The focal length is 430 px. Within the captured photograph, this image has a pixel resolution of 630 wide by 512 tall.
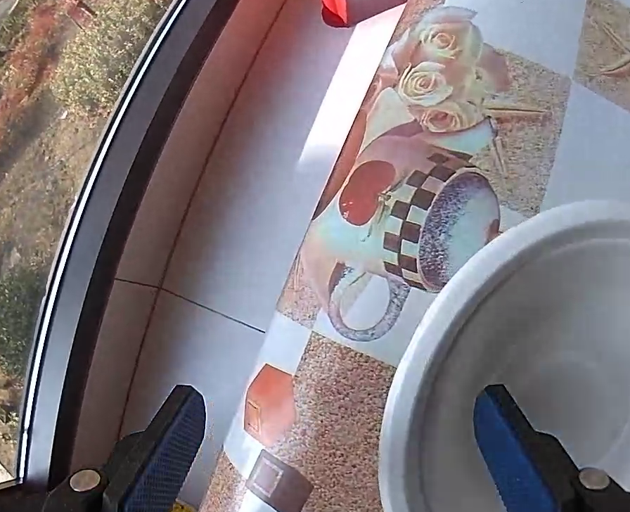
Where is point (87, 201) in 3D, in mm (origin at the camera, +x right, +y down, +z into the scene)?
(-366, -91, 625)

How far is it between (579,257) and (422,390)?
0.198ft

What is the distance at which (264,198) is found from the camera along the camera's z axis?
729 millimetres

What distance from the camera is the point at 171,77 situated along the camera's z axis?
2.068 feet

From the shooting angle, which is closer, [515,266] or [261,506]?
[515,266]

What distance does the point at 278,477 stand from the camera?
146 millimetres

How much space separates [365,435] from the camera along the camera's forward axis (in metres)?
0.142

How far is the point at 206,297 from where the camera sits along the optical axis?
724 mm

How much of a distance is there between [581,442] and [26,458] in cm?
84.3

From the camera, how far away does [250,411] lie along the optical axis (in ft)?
0.505

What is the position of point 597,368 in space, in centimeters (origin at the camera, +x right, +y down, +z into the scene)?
(9.7, 3.8, 12.2)

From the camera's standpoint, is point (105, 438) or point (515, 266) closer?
point (515, 266)

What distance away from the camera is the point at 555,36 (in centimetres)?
14.7

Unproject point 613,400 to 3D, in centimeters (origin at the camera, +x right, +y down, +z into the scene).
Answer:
(10.4, 5.0, 11.9)

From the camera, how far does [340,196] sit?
15.7 cm

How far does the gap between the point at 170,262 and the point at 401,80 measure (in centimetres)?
67.6

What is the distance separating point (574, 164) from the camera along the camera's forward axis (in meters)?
0.140

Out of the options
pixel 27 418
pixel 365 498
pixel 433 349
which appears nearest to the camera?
pixel 433 349

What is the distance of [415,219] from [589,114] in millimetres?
86

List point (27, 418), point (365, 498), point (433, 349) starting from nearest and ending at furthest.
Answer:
point (433, 349)
point (365, 498)
point (27, 418)

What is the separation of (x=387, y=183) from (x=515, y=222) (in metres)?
0.048

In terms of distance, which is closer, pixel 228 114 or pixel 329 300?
pixel 329 300

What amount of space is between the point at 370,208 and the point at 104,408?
2.423ft
